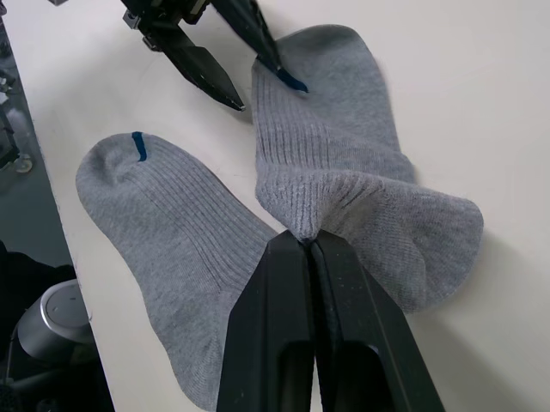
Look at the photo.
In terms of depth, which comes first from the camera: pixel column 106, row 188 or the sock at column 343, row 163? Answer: sock at column 343, row 163
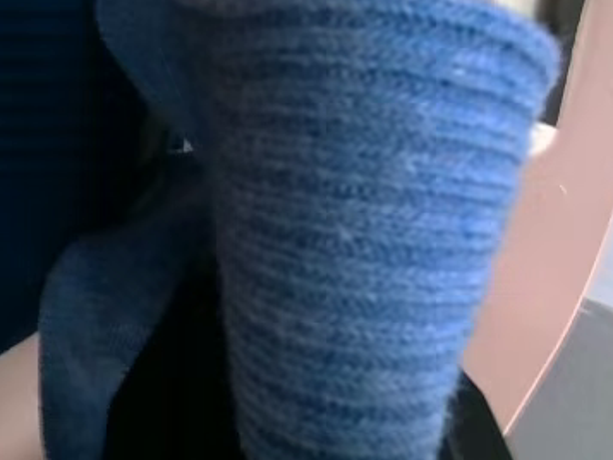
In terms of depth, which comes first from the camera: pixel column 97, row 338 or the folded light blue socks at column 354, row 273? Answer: folded light blue socks at column 354, row 273
